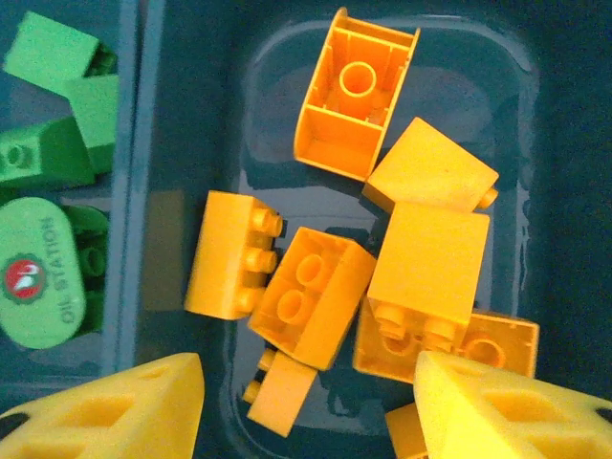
Q: Given pixel (374, 360) and pixel (64, 58), return the one farther from the camera.
1: pixel (374, 360) 2: pixel (64, 58)
A: 2: pixel (64, 58)
Q: Given pixel (534, 58) and pixel (527, 368), return the one farther from the camera.
1: pixel (534, 58) 2: pixel (527, 368)
A: 1: pixel (534, 58)
Q: Give me the depth of pixel (326, 88).
1: 0.090 m 2: 0.152 m 3: 0.031 m 4: 0.053 m
A: 2: 0.152 m
Q: what is distance of pixel (219, 70) to the camera
1: 0.163 m 2: 0.293 m
A: 1: 0.163 m
